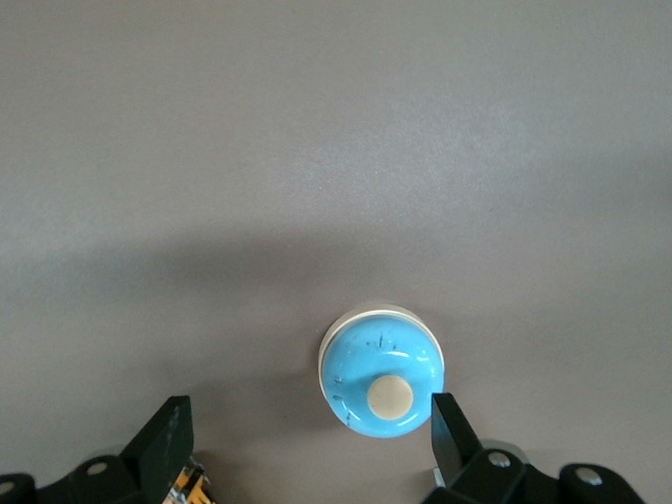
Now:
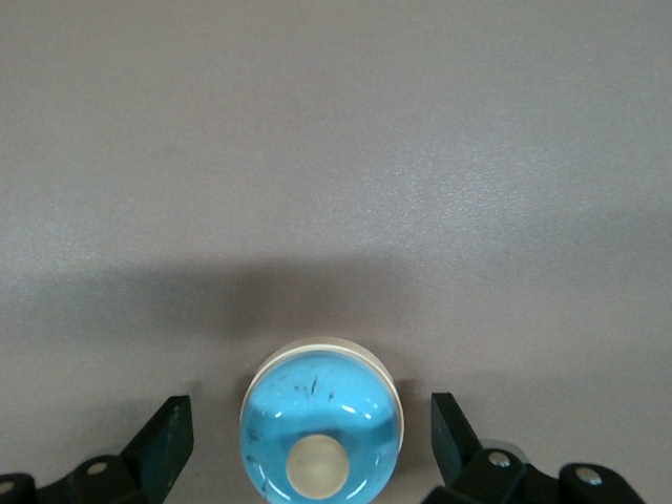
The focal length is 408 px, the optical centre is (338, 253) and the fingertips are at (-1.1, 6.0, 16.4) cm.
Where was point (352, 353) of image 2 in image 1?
[401, 314]
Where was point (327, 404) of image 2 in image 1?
[392, 353]
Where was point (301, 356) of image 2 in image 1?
[365, 320]
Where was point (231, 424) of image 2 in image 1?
[311, 375]
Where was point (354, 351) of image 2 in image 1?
[402, 313]
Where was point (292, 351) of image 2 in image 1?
[356, 316]
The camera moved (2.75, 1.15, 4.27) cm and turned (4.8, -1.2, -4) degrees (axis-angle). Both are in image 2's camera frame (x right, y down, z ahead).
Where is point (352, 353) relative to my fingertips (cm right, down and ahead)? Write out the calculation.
In image 1: (401, 314)
Lens distortion: small
Corrected for the turn = (401, 314) rotated by (-4.8, 1.2, 4) degrees = (405, 354)
Parallax in x = 405 - 352 = 53 px
Pixels from centre = 405 - 338 = 67 px
Depth = (focal length · move right - pixels from centre · move ahead) / parallax = (408 · 2.75 - 67 · 4.27) / 53 = (1122 - 286.09) / 53 = 835.91 / 53 = 15.8 cm
Right of the camera = (x - centre x) · depth / focal length = (352 - 338) · 15.8 / 408 = 0.5 cm
Down from the camera = (y - centre y) · depth / focal length = (353 - 253) · 15.8 / 408 = 3.9 cm
Offset = (right, down, depth) - fingertips = (0.5, 3.9, 15.8) - (-1.1, 6.0, 16.4) = (1.6, -2.1, -0.6) cm
Would the fingertips close on that exact spot? no
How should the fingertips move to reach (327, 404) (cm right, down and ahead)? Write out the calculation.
In image 1: (392, 353)
Lens distortion: small
Corrected for the turn = (392, 353) rotated by (-4.8, 1.2, 4) degrees = (394, 394)
Parallax in x = 394 - 327 = 67 px
Pixels from centre = 394 - 338 = 56 px
Depth = (focal length · move right - pixels from centre · move ahead) / parallax = (408 · 2.75 - 56 · 4.27) / 67 = (1122 - 239.12) / 67 = 882.88 / 67 = 13.2 cm
Right of the camera = (x - centre x) · depth / focal length = (327 - 338) · 13.2 / 408 = -0.4 cm
Down from the camera = (y - centre y) · depth / focal length = (404 - 253) · 13.2 / 408 = 4.9 cm
Offset = (right, down, depth) - fingertips = (-0.4, 4.9, 13.2) - (-1.1, 6.0, 16.4) = (0.7, -1.1, -3.2) cm
Would the fingertips close on that exact spot? maybe
